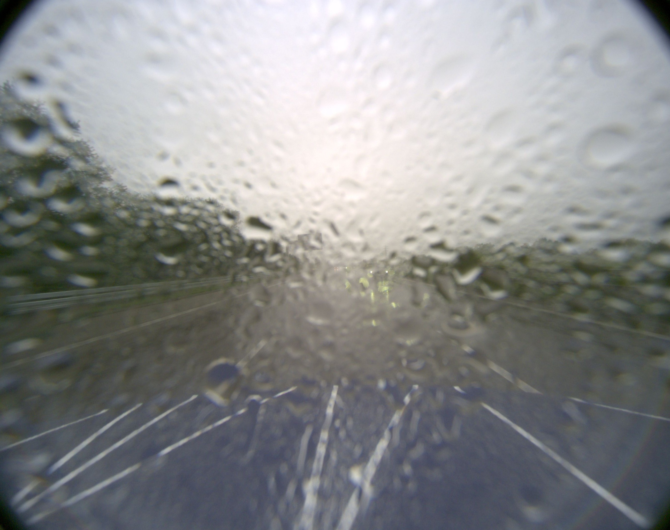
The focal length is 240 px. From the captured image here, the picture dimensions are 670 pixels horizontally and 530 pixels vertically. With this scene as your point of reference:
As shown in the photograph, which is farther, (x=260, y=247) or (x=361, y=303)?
(x=260, y=247)

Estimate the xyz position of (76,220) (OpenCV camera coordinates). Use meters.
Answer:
(-15.46, -2.82, 14.01)

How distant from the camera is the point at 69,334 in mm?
6409

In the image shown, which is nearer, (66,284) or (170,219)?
(66,284)

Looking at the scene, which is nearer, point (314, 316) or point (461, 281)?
point (314, 316)

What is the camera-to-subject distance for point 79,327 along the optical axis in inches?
284

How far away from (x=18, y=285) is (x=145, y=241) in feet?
77.3

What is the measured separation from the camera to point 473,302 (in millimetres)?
12947

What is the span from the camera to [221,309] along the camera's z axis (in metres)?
9.34

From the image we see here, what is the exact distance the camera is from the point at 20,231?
12.3 meters

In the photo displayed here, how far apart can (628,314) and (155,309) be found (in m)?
15.5

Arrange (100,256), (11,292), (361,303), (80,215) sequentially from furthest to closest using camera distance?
(80,215) > (100,256) > (11,292) > (361,303)

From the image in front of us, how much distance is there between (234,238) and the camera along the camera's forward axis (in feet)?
130

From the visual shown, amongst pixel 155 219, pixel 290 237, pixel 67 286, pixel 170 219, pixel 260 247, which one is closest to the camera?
pixel 67 286

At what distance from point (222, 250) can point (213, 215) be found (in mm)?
6782

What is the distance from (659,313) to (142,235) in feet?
137

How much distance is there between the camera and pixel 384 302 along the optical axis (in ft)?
32.1

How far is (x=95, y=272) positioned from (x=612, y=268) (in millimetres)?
23195

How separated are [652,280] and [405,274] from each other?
2013 cm

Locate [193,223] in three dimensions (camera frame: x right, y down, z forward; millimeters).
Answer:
(-19608, -6005, 32333)

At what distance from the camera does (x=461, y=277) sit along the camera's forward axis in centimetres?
1419

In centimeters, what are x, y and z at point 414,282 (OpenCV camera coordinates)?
(639, 119, 1921)

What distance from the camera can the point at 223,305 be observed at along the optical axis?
10.6 metres
